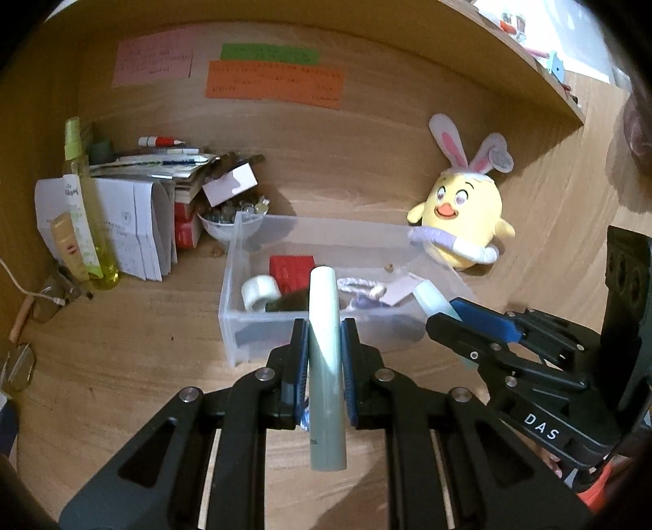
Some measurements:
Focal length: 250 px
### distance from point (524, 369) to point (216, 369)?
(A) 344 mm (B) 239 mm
B

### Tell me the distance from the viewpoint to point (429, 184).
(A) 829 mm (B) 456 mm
B

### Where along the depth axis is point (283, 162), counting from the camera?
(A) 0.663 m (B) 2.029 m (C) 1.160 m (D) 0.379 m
D

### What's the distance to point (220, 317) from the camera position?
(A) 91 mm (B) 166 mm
B

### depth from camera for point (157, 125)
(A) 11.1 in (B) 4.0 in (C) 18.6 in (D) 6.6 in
A

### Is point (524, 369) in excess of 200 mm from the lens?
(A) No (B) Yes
A

